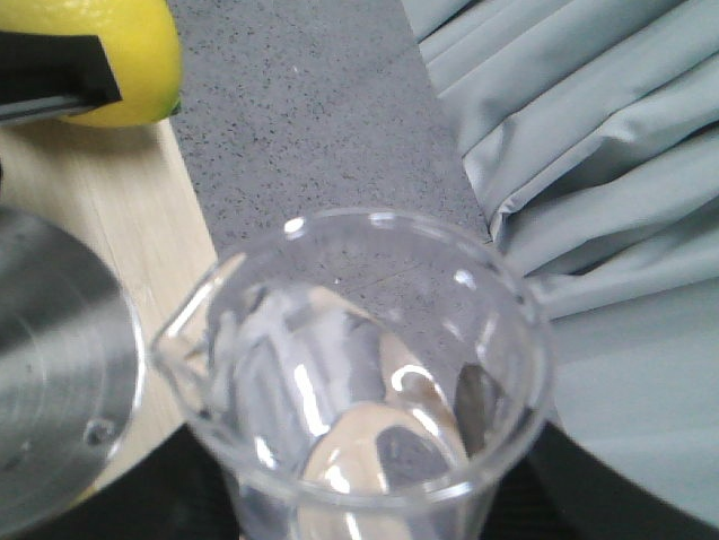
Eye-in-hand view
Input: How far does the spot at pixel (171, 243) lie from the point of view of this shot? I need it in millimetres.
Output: 239 millimetres.
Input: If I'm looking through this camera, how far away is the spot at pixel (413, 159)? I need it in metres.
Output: 0.457 metres.
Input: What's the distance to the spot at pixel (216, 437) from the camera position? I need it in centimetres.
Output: 8.6 centimetres.
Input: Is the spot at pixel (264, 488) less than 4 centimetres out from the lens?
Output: No.
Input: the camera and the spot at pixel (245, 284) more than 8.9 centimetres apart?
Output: Yes.
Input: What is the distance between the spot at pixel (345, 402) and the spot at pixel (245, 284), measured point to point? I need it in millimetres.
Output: 34 millimetres.
